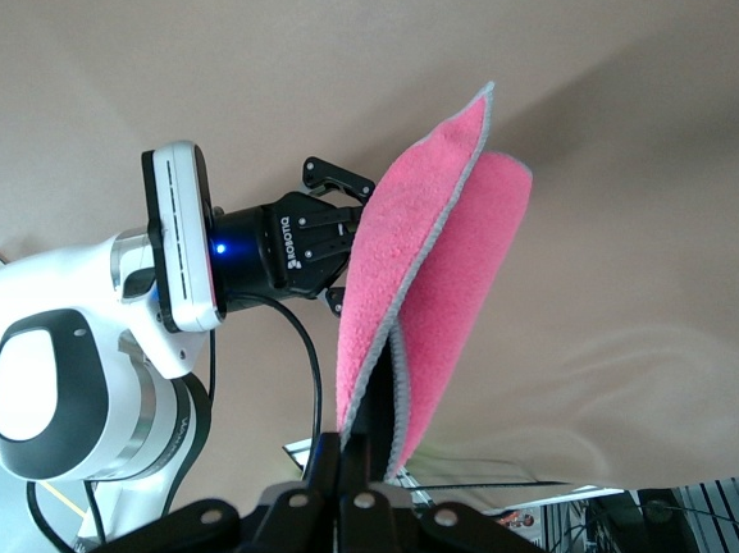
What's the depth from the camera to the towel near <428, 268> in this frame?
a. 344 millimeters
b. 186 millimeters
b

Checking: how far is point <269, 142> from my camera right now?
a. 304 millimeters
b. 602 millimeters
b

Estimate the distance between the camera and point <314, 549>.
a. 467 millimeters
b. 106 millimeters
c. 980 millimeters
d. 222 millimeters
b

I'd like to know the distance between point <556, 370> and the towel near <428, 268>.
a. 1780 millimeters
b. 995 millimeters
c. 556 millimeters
c

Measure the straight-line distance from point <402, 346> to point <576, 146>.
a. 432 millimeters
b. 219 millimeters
a

